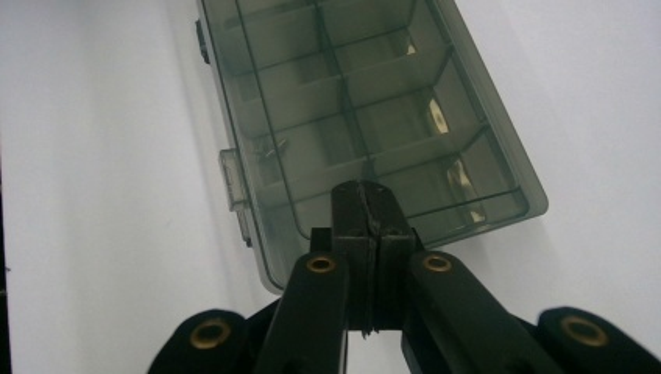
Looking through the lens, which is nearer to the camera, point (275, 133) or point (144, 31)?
point (275, 133)

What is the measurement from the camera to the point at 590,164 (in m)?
0.21

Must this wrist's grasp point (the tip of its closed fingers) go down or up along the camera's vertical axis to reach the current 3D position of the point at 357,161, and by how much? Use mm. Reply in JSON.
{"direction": "up", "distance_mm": 22}

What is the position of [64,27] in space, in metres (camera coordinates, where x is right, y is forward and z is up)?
(-0.194, 0.246, 0.117)

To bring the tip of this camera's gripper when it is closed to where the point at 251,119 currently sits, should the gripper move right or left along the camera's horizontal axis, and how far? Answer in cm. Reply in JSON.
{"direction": "left", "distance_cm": 6.0}

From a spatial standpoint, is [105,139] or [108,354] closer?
[108,354]

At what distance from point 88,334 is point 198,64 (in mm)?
182

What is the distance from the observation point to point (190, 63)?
236 millimetres

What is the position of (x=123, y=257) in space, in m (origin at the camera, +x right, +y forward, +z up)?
(-0.125, 0.205, -0.043)

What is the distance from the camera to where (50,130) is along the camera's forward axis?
0.23 metres

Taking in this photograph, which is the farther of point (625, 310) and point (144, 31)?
point (144, 31)

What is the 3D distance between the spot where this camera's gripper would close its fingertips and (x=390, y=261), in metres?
0.04

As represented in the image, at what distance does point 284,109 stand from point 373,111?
0.190 ft

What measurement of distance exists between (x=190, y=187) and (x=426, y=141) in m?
0.15

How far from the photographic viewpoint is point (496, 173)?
0.561 ft

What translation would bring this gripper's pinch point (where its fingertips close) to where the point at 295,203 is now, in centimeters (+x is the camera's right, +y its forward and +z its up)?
(-3.0, 9.5, -0.4)

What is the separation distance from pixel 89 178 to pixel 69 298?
0.07 meters

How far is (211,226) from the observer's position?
20.8cm

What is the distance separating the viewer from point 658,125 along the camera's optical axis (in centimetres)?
21.2

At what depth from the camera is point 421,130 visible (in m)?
0.22

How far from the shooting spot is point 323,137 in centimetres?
21.7

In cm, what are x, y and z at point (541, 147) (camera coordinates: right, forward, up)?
(13.3, 21.1, 2.5)

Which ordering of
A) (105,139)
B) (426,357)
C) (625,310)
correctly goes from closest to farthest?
(426,357), (625,310), (105,139)

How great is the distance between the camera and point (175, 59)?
9.32 inches

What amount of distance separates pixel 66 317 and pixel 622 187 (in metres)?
0.34

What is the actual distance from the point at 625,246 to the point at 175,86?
29.9 cm

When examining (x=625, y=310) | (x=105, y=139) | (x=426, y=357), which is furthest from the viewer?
(x=105, y=139)
